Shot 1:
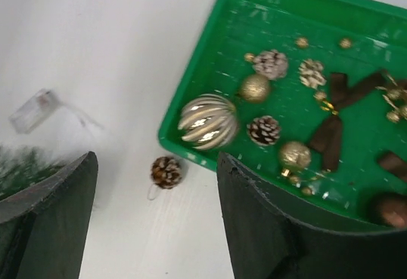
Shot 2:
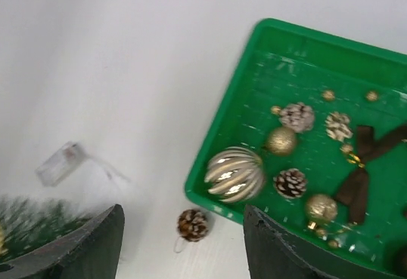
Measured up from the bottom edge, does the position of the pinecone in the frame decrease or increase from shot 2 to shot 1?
increase

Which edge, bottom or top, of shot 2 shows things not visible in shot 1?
top

